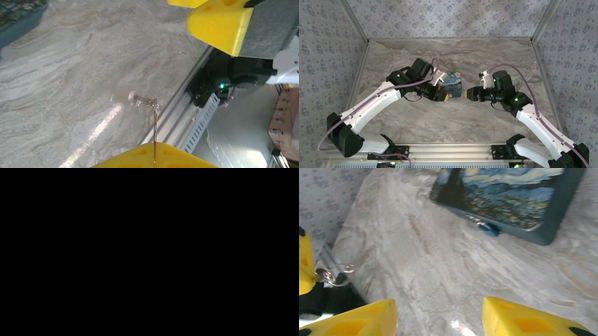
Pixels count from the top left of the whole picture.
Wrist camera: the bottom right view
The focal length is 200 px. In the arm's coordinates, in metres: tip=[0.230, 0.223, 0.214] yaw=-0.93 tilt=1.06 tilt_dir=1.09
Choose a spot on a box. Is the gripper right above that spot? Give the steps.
Box: pixel (511, 172)
Where the gripper would land: (541, 318)
Error right in the image ~ 0.021 m, after correcting for the viewing angle (in raw pixels, the point is left of the landing spot)
Error up in the image ~ 0.152 m
Image right, in the arm's axes = (cos(yaw), sin(yaw)) = (cos(-0.93), sin(-0.93)) = (0.598, -0.802)
Image up, in the arm's axes = (-sin(yaw), cos(yaw)) = (0.802, 0.598)
Move = error right * image right + error up * image up = 0.021 * (0.598, -0.802) + 0.152 * (0.802, 0.598) = (0.134, 0.074) m
New position = tip + move = (0.230, 0.223) + (0.134, 0.074) = (0.364, 0.297) m
Length of the move = sqrt(0.134**2 + 0.074**2) = 0.153 m
Lined up (within 0.02 m)? 0.153 >= 0.02, so no
